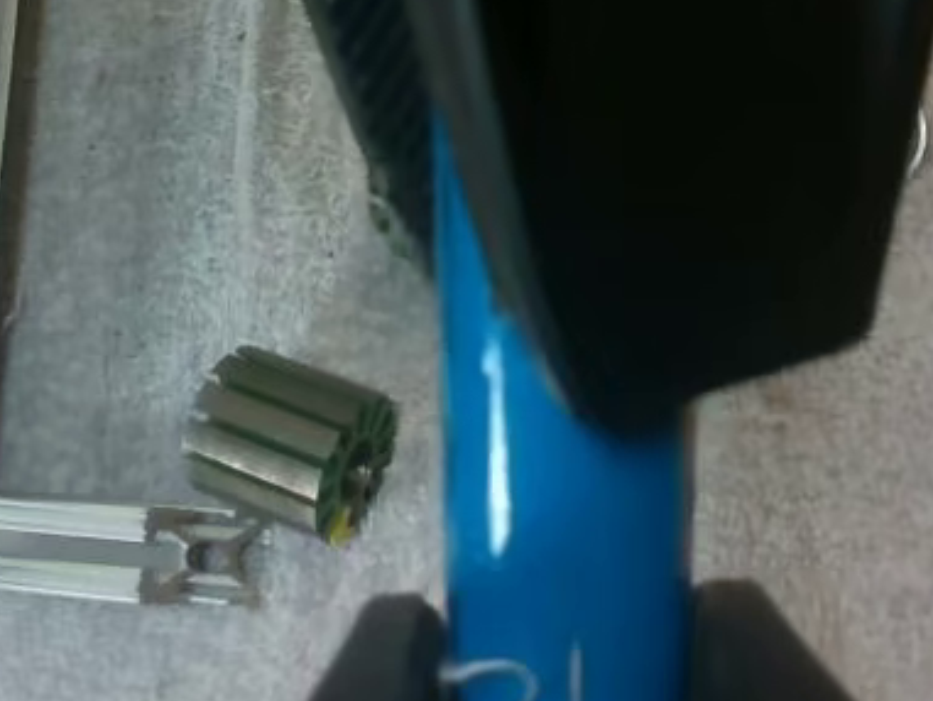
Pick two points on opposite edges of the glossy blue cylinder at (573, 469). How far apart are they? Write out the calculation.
True size ≈ 1.4 cm
Opposite edges: (446, 474), (686, 465)
Size in pixels = √((686 − 446)² + (474 − 465)²) = 240 px
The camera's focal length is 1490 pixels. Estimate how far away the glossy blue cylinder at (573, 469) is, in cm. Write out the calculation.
Depth = focal length × true size / size in pixels = 1490 × 1.4 / 240 = 8.7 cm
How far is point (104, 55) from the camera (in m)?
0.439
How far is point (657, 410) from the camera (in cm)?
7.9
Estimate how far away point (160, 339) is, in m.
0.420
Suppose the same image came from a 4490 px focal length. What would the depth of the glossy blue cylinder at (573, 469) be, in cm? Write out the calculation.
Depth = focal length × true size / size in pixels = 4490 × 1.4 / 240 = 26.2 cm
